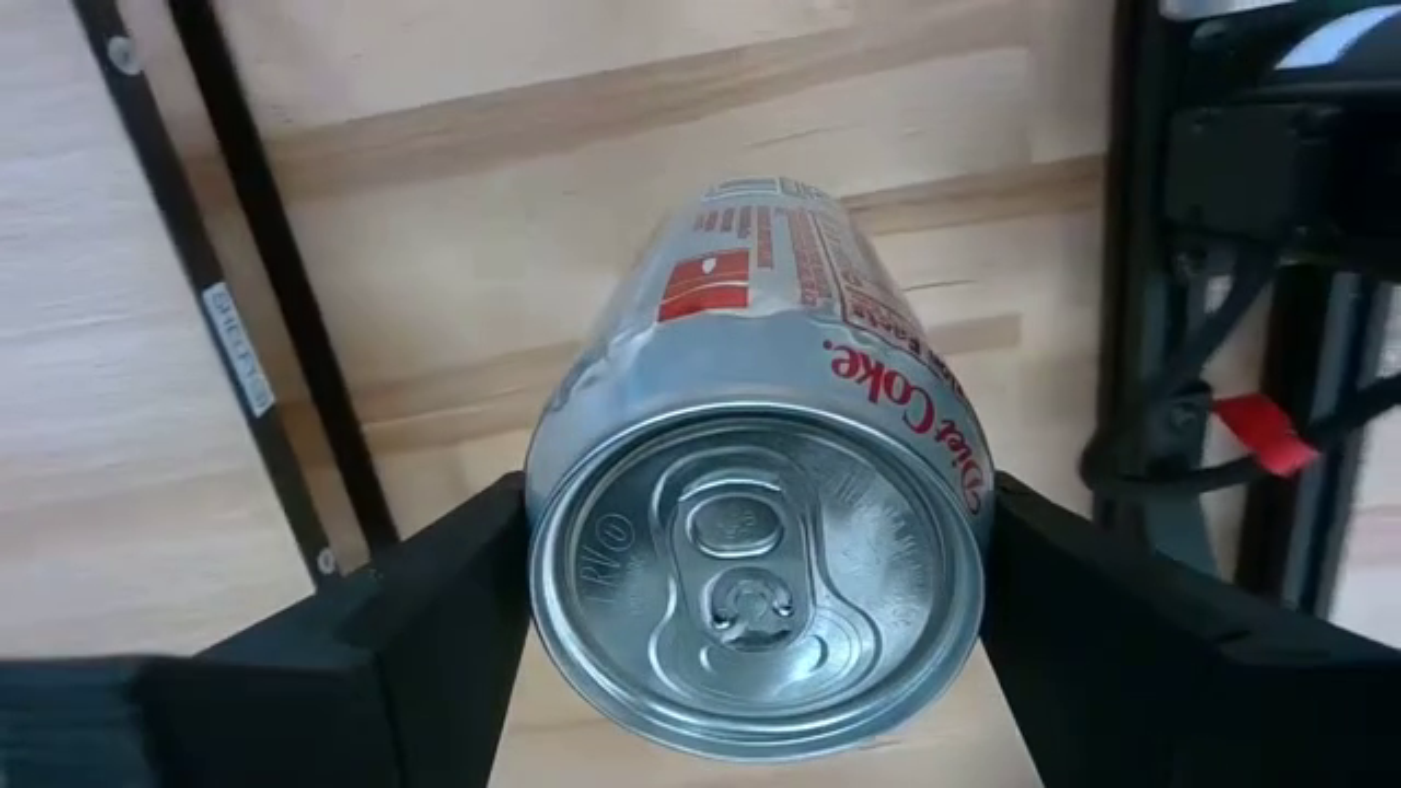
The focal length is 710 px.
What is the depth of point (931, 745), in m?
0.29
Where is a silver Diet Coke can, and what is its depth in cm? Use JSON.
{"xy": [756, 548], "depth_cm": 8.9}
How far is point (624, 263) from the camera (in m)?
0.21
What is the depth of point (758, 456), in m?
0.09
